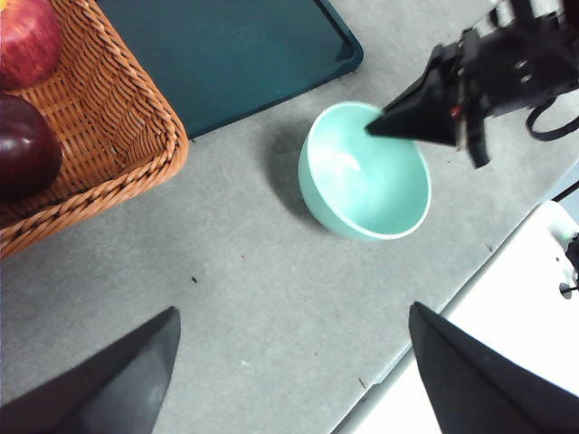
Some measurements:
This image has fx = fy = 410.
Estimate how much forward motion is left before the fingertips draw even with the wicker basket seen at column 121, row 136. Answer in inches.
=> ~8 inches
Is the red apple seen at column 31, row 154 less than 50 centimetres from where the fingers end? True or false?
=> true
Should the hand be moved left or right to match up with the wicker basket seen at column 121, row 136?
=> left
